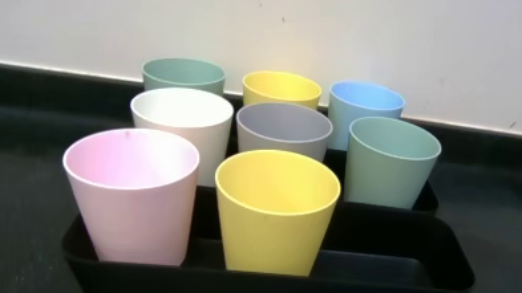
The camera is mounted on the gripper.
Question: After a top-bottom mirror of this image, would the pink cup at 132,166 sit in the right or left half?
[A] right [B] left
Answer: [B] left

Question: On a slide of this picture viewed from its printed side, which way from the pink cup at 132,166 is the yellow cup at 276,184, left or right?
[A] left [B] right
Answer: [B] right

